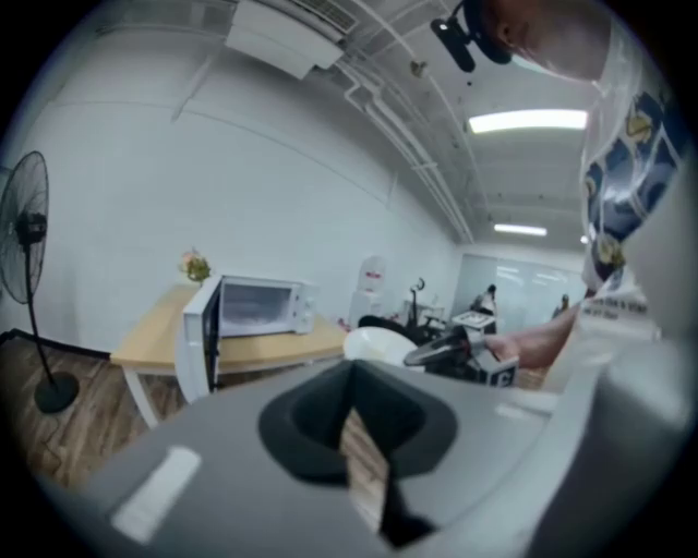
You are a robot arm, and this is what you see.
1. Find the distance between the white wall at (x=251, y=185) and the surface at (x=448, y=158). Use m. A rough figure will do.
Looks like 3.37 metres.
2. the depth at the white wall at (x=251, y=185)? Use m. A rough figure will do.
It's roughly 1.15 metres from the lens.
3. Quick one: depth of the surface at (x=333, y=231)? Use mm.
1749 millimetres, roughly.
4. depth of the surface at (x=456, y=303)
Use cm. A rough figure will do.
Close to 445 centimetres.
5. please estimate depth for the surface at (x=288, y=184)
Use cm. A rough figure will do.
I'd estimate 135 centimetres.
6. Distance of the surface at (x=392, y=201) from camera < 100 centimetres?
no
